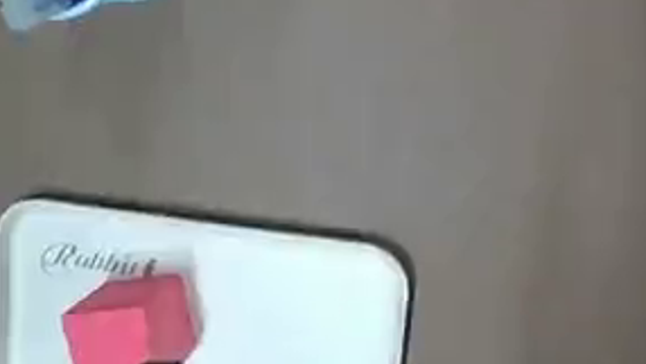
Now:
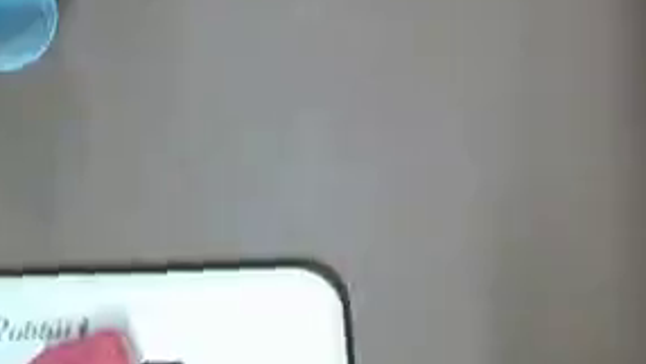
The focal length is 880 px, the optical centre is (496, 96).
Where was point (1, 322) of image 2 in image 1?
[69, 248]
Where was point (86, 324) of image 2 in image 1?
[153, 265]
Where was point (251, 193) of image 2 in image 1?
[338, 162]
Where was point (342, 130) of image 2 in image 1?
[438, 115]
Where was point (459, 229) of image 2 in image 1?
[536, 232]
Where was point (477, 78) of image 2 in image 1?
[582, 86]
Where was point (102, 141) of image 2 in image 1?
[201, 87]
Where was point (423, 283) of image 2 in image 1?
[491, 279]
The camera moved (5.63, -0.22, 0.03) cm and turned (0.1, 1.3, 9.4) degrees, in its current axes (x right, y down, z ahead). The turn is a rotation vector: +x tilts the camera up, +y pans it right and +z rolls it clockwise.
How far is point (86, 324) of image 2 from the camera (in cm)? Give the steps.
In image 1: (153, 265)
Lens distortion: small
With the camera's turn undone = (153, 265) rotated by (-0.1, -1.3, -9.4) degrees = (163, 324)
Shift in x = 163 − 86 = 77 px
Pixels from centre = 163 − 496 = -333 px
Depth = (focal length × move right − pixels from centre × move ahead) / shift = (880 × 5.63 − (-333) × 0.03) / 77 = (4954.4 − (-9.99)) / 77 = 4964.39 / 77 = 64.5 cm
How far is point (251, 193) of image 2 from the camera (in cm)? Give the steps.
In image 1: (338, 162)
Lens distortion: small
With the camera's turn undone = (338, 162) rotated by (-0.1, -1.3, -9.4) degrees = (330, 190)
Shift in x = 330 − 251 = 79 px
Pixels from centre = 330 − 496 = -166 px
Depth = (focal length × move right − pixels from centre × move ahead) / shift = (880 × 5.63 − (-166) × 0.03) / 79 = (4954.4 − (-4.98)) / 79 = 4959.38 / 79 = 62.8 cm
